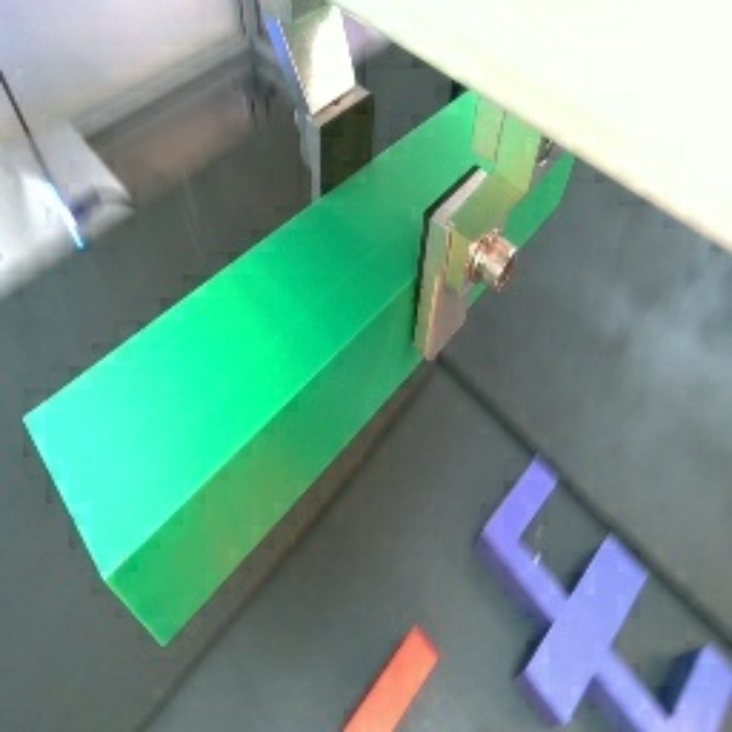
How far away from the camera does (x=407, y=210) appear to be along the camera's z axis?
0.518 ft

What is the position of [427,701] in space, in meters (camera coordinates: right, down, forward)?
(0.047, 0.167, 0.298)

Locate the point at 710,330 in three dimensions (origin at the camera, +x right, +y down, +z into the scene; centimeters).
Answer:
(26.6, -2.2, 33.4)

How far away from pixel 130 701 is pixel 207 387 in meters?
0.238

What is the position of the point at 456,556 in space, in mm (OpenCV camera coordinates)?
(76, 107, 342)

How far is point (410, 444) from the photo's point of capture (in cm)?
38.5

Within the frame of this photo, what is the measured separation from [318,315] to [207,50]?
29.96 inches

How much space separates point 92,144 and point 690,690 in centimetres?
77.9

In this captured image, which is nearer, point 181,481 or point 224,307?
point 181,481

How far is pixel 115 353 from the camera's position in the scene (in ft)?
0.406

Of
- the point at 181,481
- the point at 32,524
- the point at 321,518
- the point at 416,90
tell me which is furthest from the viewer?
the point at 416,90

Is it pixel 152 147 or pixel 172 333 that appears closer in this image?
pixel 172 333

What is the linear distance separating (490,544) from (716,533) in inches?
6.66

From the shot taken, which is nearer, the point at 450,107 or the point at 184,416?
the point at 184,416

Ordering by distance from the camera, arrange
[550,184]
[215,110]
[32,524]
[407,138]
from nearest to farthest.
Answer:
[407,138], [550,184], [32,524], [215,110]

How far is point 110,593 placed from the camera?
0.266 meters

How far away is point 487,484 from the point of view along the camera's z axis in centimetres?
37.0

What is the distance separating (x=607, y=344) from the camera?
35.8 cm

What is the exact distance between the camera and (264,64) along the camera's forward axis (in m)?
0.734

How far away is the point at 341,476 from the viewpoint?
360mm

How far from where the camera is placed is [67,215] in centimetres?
48.3

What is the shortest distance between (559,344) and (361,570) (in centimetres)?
21.2

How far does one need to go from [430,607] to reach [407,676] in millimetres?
54
